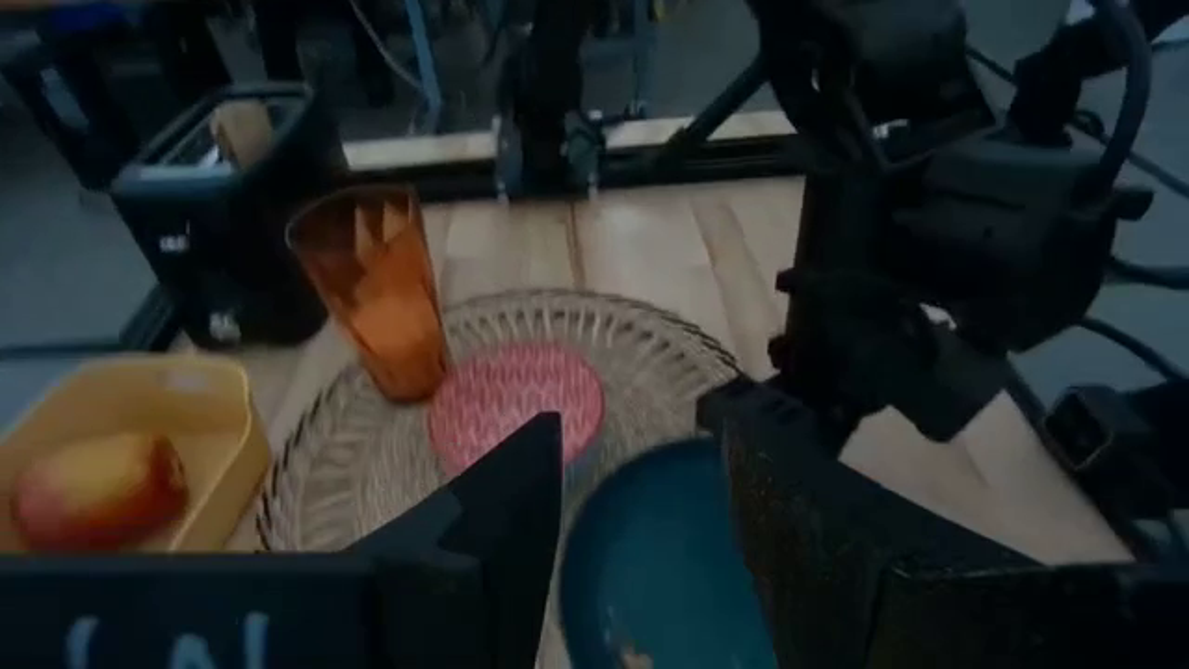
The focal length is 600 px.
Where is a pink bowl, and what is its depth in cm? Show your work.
Location: (526, 380)
Opposite edges: (427, 414), (603, 397)
Size in the image = √((603 - 427)² + (414 - 397)²) = 177 px
Actual size ≈ 12.1 cm
Depth = focal length · actual size / size in the image = 600 · 12.1 / 177 = 41.0 cm
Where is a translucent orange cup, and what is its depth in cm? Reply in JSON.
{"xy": [381, 296], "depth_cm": 41.4}
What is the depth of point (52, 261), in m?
2.290
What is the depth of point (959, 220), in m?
0.237
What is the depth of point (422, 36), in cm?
291.4
